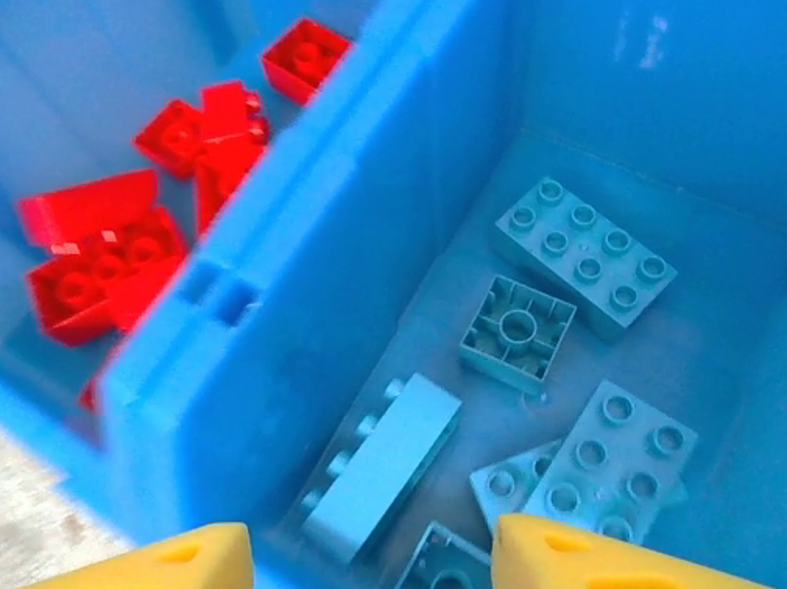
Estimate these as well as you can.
For the fingertips to be even with the divider at pixel column 317, row 223, the arm must advance 7.2 cm.
The divider at pixel column 317, row 223 is positioned to the gripper's left.
The up/down move of the end effector in its own frame that lines it up with the divider at pixel column 317, row 223 is 3.0 cm up.
